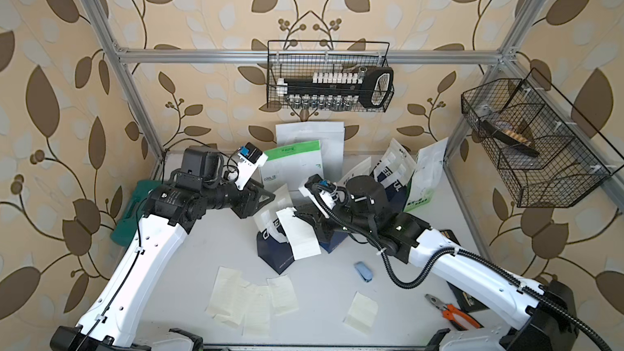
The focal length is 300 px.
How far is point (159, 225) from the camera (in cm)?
46.7
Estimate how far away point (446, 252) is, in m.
0.488
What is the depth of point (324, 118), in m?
1.147
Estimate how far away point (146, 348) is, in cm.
47.5
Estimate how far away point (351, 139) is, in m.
1.214
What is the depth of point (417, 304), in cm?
85.0
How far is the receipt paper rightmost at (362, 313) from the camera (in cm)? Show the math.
Opposite edges: (355, 328), (369, 298)
True size ≈ 9.0 cm
Size in the image = sqrt((369 - 355)^2 + (328 - 298)^2) = 33 px
Depth = focal length * true size / size in the image = 300 * 9.0 / 33 = 81.8 cm
